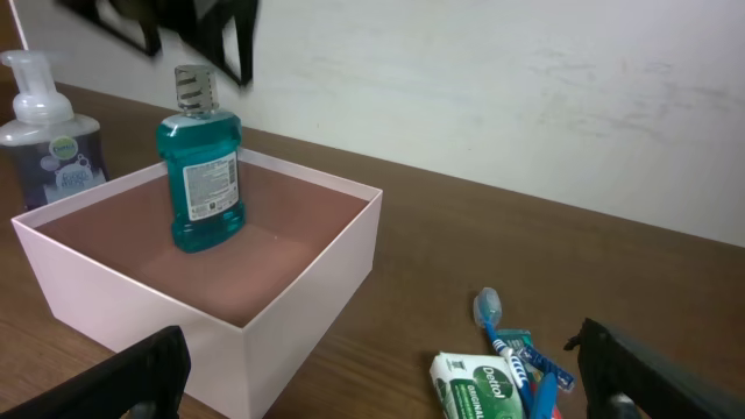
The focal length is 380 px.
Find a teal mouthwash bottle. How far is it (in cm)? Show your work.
Location: (200, 133)
Endpoints: (165, 159), (237, 156)
Apparent size = sqrt((237 - 165)^2 + (159 - 156)^2) = 72 px
Actual size: about 6.3 cm
Depth = focal length * actual size / apparent size = 380 * 6.3 / 72 = 33.2 cm
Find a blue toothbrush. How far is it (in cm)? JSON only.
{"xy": [487, 306], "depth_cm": 33.0}
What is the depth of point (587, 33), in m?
0.47
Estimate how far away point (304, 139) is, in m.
0.69
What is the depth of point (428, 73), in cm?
56.2
